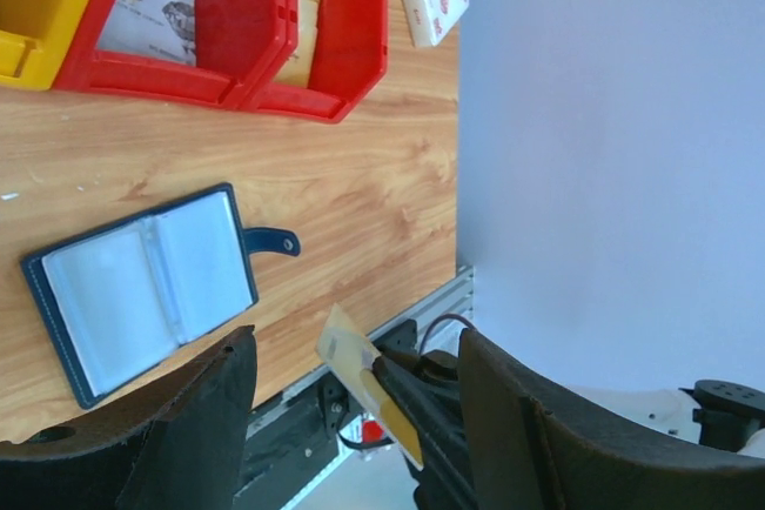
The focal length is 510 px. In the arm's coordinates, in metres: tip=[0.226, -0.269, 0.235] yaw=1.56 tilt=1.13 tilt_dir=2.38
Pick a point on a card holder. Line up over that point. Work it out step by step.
Card holder: at (89, 281)
Where the gripper would land: (12, 263)
Error right in the image ≈ 0.038 m
Error up in the image ≈ -0.015 m
Image right, in the arm's axes = (cos(yaw), sin(yaw)) = (cos(1.56), sin(1.56)) = (0.011, 1.000)
Image up, in the arm's axes = (-sin(yaw), cos(yaw)) = (-1.000, 0.011)
Move = error right × image right + error up × image up = 0.038 × (0.011, 1.000) + (-0.015) × (-1.000, 0.011) = (0.015, 0.038) m
Target = tip + move = (0.226, -0.269) + (0.015, 0.038) = (0.241, -0.231) m
Distance to move = √(0.015² + 0.038²) = 0.041 m
Lined up before moving (within 0.02 m)? 0.041 ≥ 0.02, so no
